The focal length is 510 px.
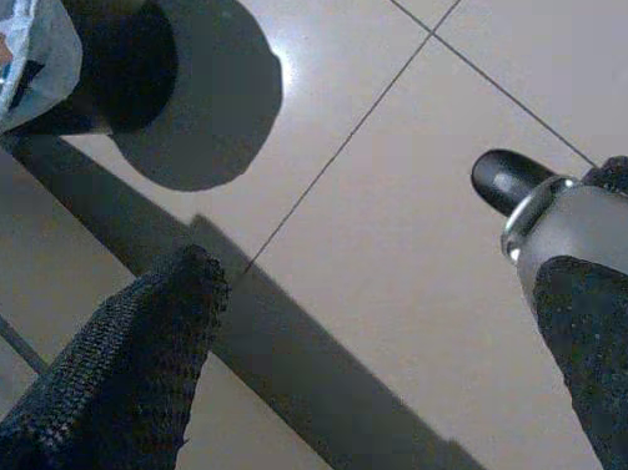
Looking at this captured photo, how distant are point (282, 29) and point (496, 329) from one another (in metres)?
0.476

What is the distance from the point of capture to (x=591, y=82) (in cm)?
57.4

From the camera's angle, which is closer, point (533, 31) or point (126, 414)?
point (126, 414)

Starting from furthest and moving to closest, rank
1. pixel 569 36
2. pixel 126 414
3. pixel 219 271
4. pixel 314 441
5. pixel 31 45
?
1. pixel 314 441
2. pixel 569 36
3. pixel 31 45
4. pixel 219 271
5. pixel 126 414

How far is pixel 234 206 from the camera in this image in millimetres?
736

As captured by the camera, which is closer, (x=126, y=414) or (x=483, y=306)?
(x=126, y=414)

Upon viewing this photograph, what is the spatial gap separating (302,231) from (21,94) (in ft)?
1.163

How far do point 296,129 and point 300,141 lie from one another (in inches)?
0.68

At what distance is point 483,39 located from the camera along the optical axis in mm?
605

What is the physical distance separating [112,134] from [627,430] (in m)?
0.800

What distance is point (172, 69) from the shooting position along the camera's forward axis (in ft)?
2.350

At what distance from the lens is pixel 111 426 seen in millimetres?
64

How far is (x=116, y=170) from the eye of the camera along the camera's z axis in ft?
2.565

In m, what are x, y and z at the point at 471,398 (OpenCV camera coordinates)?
(0.208, 0.216, 0.662)

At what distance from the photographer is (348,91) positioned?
2.174 feet

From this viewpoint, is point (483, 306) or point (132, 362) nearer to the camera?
point (132, 362)

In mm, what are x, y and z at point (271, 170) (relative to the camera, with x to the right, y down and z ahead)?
(-58, -89, 706)

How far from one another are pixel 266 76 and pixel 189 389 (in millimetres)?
649

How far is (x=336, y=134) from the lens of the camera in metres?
0.671

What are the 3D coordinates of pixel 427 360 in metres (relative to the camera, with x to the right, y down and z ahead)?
(0.152, 0.168, 0.672)

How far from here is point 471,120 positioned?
616mm

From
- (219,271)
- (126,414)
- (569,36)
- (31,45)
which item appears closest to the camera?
(126,414)

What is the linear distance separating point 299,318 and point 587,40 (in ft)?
1.646
